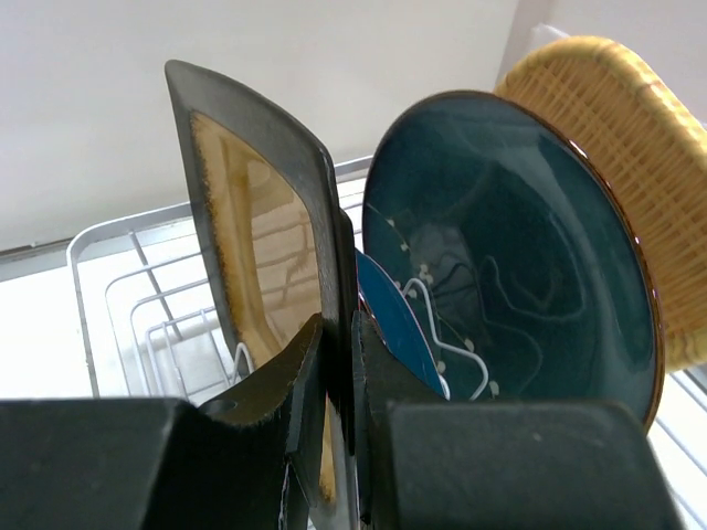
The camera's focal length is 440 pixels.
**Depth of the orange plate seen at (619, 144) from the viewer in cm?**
23.3 cm.

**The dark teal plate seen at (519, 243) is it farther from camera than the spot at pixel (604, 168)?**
No.

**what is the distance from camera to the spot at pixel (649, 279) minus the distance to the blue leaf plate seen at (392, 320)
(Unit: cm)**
-6.6 cm.

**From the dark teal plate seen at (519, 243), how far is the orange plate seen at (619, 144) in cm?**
9.1 cm.

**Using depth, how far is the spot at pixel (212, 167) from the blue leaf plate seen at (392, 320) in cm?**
11.9 cm.

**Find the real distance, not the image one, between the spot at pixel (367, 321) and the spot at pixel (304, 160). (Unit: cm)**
5.1 cm.

